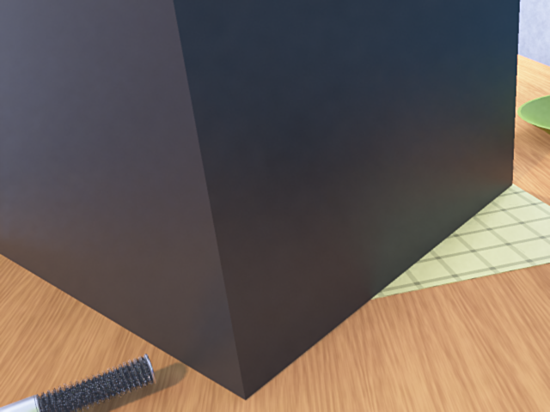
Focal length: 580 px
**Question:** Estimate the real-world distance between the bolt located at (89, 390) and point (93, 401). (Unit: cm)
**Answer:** 0.6

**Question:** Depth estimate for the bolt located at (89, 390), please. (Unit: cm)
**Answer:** 26.9

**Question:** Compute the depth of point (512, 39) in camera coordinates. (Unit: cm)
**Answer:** 41.1

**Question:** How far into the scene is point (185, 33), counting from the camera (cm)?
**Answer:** 20.8

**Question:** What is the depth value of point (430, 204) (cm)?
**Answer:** 36.8

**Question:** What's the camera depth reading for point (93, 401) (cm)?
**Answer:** 27.1

